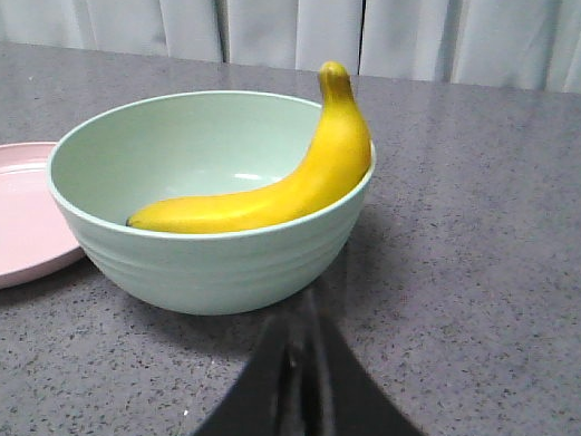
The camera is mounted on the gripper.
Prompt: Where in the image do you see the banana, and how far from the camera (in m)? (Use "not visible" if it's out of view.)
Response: (x=281, y=185), 0.338 meters

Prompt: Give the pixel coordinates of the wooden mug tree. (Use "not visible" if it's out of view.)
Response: not visible

